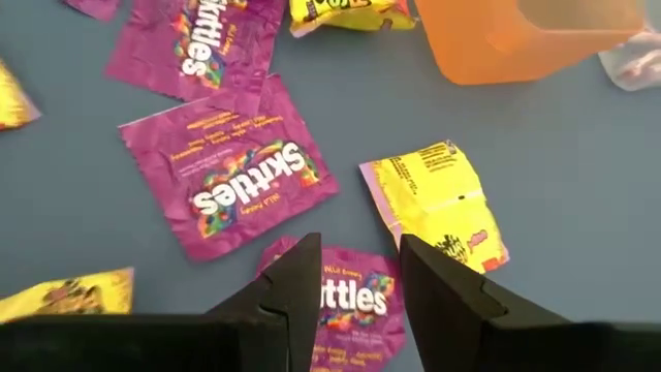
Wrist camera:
To pick up the magenta packet seen at (232,165), how wide is it across (cm)? Round it. Answer: 8 cm
From the camera, how far is the magenta packet seen at (232,165) (cm)? Round it. Answer: 16 cm
